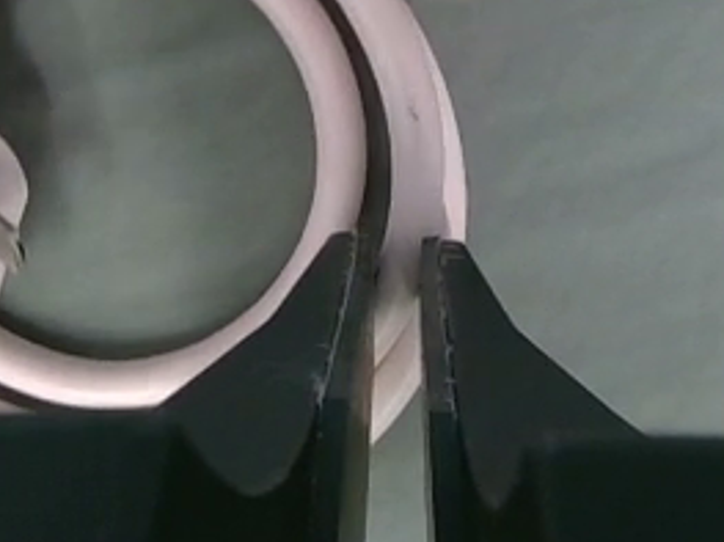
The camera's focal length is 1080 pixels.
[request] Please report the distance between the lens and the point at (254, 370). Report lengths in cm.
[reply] The point at (254, 370) sits about 9.6 centimeters away.
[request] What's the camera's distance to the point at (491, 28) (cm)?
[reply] Roughly 14.9 centimeters.
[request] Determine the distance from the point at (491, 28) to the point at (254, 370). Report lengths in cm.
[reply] I get 7.4 centimeters.
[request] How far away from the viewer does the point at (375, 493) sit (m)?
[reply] The camera is 0.174 meters from the point at (375, 493).
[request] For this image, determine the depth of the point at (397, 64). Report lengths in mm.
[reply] Its depth is about 142 millimeters.
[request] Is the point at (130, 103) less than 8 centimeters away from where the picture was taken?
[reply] no
